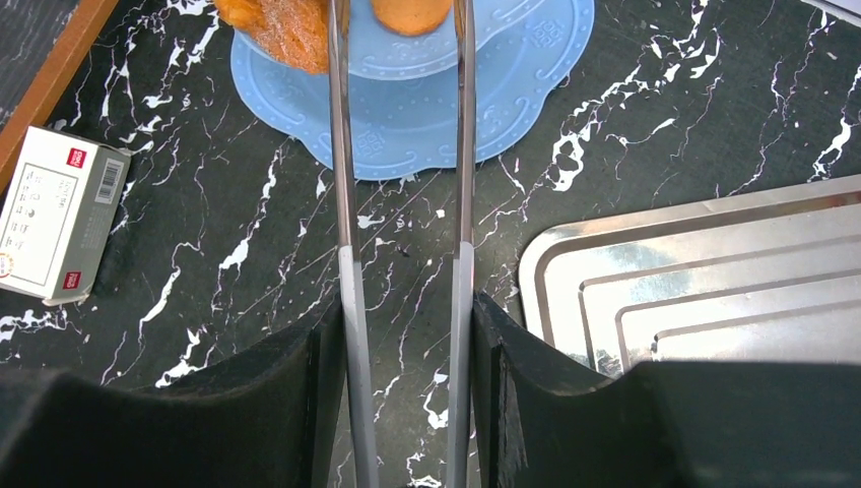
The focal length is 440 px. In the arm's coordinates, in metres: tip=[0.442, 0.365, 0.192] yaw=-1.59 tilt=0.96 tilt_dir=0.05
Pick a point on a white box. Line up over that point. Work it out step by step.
White box: at (61, 203)
Where the gripper would land: (438, 293)
Gap right in the image ≈ -0.257 m
Gap up in the image ≈ 0.062 m
Image right, in the arm's axes = (cos(yaw), sin(yaw)) = (cos(-1.59), sin(-1.59)) = (-0.019, -1.000)
Image up, in the arm's axes = (-sin(yaw), cos(yaw)) = (1.000, -0.019)
Move = gap right × image right + gap up × image up = -0.257 × (-0.019, -1.000) + 0.062 × (1.000, -0.019) = (0.067, 0.256) m
Target = tip + move = (0.442, 0.365) + (0.067, 0.256) = (0.509, 0.621) m
Length of the move = √(0.067² + 0.256²) = 0.265 m
Already lined up (within 0.02 m)? 0.265 ≥ 0.02, so no
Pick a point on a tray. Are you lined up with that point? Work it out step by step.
Tray: at (716, 279)
Where the gripper would land: (438, 293)
Gap right in the image ≈ 0.194 m
Gap up in the image ≈ 0.009 m
Image right, in the arm's axes = (cos(yaw), sin(yaw)) = (cos(-1.59), sin(-1.59)) = (-0.019, -1.000)
Image up, in the arm's axes = (-sin(yaw), cos(yaw)) = (1.000, -0.019)
Move = gap right × image right + gap up × image up = 0.194 × (-0.019, -1.000) + 0.009 × (1.000, -0.019) = (0.005, -0.194) m
Target = tip + move = (0.442, 0.365) + (0.005, -0.194) = (0.447, 0.171) m
Length of the move = √(0.005² + (-0.194)²) = 0.194 m
Lined up (within 0.02 m)? 0.194 ≥ 0.02, so no
